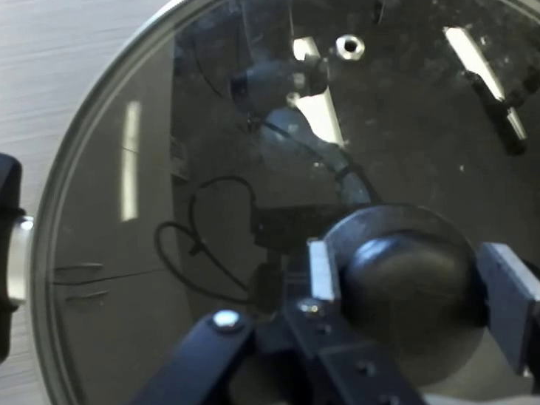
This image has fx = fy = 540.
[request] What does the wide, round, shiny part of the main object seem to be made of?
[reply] It seems to be made of glass, with a metal rim around it.
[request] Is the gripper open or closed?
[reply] The gripper is open, with its fingers on either side of a round black knob.
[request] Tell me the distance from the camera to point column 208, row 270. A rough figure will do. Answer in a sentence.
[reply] Point column 208, row 270 appears at a camera distance of 21 cm.
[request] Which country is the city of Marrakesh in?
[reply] Morocco
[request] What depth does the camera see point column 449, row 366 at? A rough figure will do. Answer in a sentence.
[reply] The camera depth at point column 449, row 366 is 15 cm.
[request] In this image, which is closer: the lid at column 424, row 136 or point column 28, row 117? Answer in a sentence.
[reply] Out of the lid at column 424, row 136 and point column 28, row 117, closest to the camera is the lid at column 424, row 136.
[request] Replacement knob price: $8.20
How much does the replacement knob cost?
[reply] The replacement knob costs $8.20.
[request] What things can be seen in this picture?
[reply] A lid, its black knob, a black side handle, gripper fingers and a pale surface
